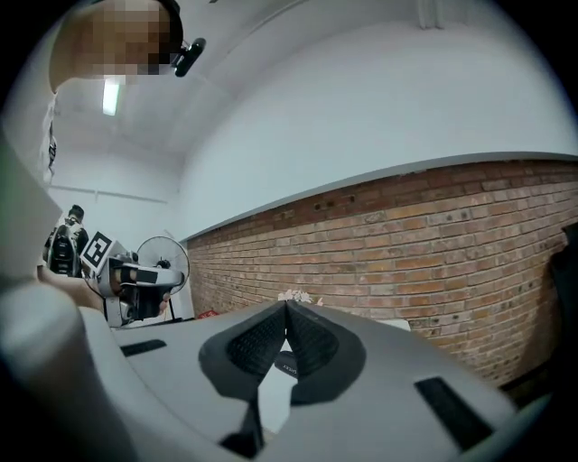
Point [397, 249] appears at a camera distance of 0.517 meters.
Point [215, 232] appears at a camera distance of 1.420 meters.
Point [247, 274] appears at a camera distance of 1.067 meters.
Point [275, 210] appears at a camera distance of 0.937 meters.
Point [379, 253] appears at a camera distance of 0.563 meters.
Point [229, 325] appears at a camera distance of 0.062 meters.
